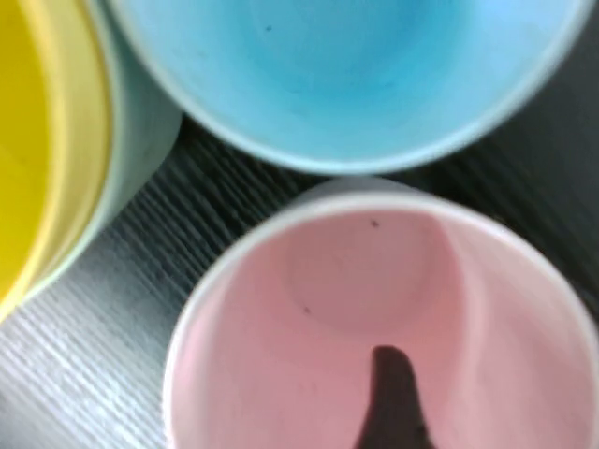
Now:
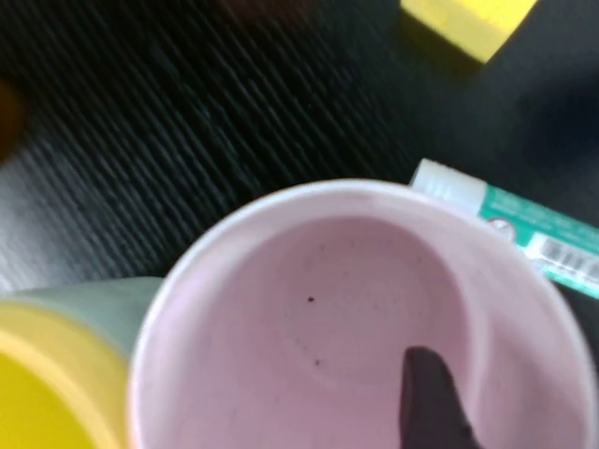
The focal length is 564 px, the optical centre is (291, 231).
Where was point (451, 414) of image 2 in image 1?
on the gripper
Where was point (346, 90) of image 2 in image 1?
out of view
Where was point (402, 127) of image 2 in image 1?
out of view
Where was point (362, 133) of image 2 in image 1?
out of view
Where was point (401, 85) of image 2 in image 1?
out of view
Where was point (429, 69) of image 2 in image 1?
out of view
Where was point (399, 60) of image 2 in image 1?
out of view
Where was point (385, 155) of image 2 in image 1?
out of view
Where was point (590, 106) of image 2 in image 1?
out of view
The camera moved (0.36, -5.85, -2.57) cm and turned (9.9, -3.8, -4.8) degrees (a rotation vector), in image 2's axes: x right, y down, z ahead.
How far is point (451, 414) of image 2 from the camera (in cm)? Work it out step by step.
Match in image 1: it moves with the camera, so can't triangulate
Depth by eye ≈ 8.9 cm
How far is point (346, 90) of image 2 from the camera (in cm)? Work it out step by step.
Match in image 1: out of view, so can't triangulate
Depth by eye ≈ 18.7 cm
